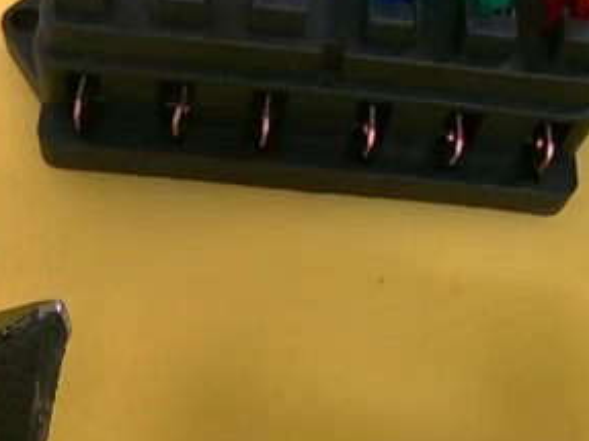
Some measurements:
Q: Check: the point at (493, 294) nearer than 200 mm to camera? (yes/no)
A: yes
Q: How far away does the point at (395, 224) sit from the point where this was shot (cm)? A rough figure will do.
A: 14 cm
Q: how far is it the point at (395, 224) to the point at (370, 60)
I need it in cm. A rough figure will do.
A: 3 cm
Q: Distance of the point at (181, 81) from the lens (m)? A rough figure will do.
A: 0.13 m
